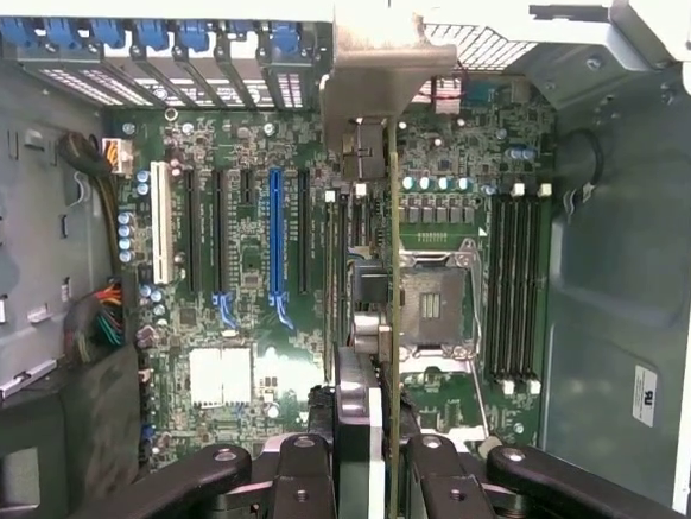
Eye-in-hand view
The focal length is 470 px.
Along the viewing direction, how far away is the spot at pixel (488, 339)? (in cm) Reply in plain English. The z-distance from the camera to the spot at pixel (488, 339) is 35.8 cm.
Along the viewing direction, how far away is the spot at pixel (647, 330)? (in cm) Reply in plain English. The z-distance from the camera to the spot at pixel (647, 330) is 24.7 cm.
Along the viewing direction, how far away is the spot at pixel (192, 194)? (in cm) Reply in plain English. The z-distance from the camera to the spot at pixel (192, 194) is 33.2 cm.
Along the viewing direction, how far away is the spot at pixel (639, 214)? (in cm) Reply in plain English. The z-distance from the camera to the spot at pixel (639, 214) is 25.4 cm.
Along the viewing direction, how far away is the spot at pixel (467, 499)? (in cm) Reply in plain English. The z-distance from the camera to the spot at pixel (467, 499) is 8.2 cm.
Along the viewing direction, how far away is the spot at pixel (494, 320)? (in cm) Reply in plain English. The z-distance from the camera to the spot at pixel (494, 320) is 35.9 cm.
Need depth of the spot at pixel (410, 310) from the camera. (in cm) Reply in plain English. The distance from the camera to the spot at pixel (410, 310) comes out to 35.4 cm.
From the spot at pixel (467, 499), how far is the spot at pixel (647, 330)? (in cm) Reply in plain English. The actual distance between the spot at pixel (467, 499) and the spot at pixel (647, 330) is close to 21.4 cm.
